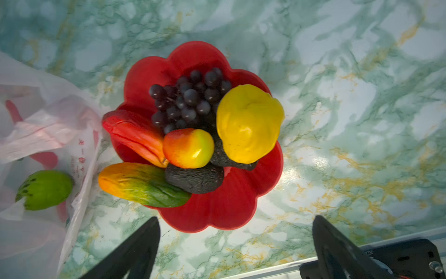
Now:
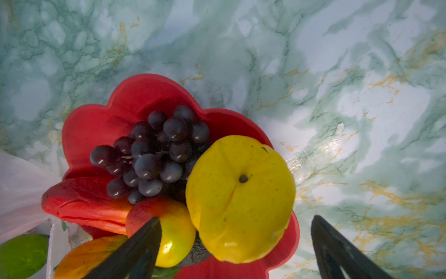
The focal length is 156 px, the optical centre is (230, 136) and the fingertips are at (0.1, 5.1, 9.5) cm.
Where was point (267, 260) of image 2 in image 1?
[257, 189]
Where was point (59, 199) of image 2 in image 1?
[117, 118]
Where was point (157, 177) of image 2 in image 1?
[194, 107]
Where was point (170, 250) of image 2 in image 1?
[197, 156]
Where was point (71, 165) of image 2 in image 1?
[126, 100]
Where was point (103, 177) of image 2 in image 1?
[143, 115]
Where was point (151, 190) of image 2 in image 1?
[189, 115]
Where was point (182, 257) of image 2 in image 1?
[203, 164]
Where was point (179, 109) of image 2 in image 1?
[214, 69]
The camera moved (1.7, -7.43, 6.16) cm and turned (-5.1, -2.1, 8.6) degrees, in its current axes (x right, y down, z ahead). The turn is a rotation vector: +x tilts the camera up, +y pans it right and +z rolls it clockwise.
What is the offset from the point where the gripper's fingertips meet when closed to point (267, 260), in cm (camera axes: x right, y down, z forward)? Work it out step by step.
In image 1: (257, 189)
Lens distortion: small
With the camera's turn undone = (257, 189) rotated by (5.1, 2.1, -8.6) degrees = (269, 169)
Parallax in y = 169 − 260 = -91 px
Pixels from centre = 169 − 136 = 33 px
Depth = (focal length × move down − pixels from centre × move ahead) / parallax = (156 × (-7.43) − 33 × 6.16) / (-91) = (-1159.08 − 203.28) / (-91) = -1362.36 / (-91) = 15.0 cm
Right of the camera ≈ 3.5 cm
Down from the camera ≈ 11.1 cm
From the fingertips = (right, down, depth) − fingertips = (3.5, 11.1, 15.0) − (0.1, 5.1, 9.5) = (3.4, 6.0, 5.5) cm
Between the fingers? no
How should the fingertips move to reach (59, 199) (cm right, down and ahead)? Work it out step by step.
In image 1: (117, 118)
Lens distortion: small
With the camera's turn undone = (117, 118) rotated by (5.1, 2.1, -8.6) degrees = (122, 121)
Parallax in y = 121 − 199 = -78 px
Pixels from centre = 121 − 136 = -15 px
Depth = (focal length × move down − pixels from centre × move ahead) / parallax = (156 × (-7.43) − (-15) × 6.16) / (-78) = (-1159.08 − (-92.4)) / (-78) = -1066.68 / (-78) = 13.7 cm
Right of the camera ≈ -15.1 cm
Down from the camera ≈ 5.1 cm
From the fingertips = (right, down, depth) − fingertips = (-15.1, 5.1, 13.7) − (0.1, 5.1, 9.5) = (-15.2, 0.0, 4.2) cm
Between the fingers? no
